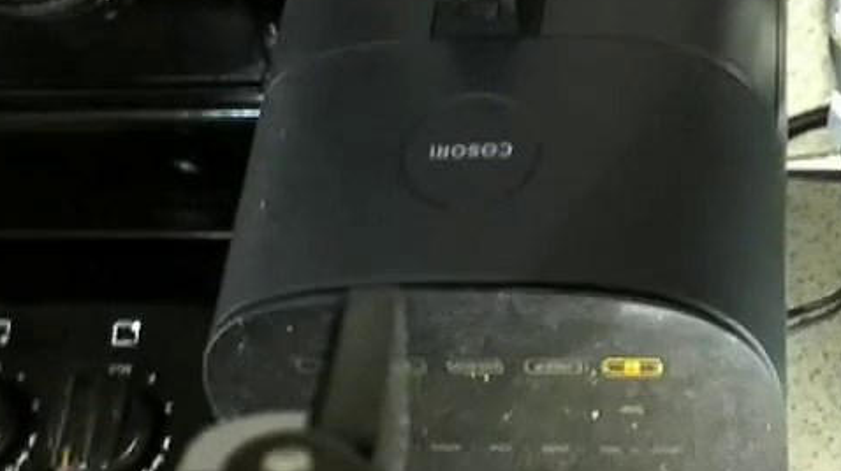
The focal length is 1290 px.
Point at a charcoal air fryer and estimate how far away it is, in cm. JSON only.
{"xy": [541, 162], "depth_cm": 51.4}
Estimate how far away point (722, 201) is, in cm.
52.1
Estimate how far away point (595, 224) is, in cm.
49.6
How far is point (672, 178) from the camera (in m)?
0.514
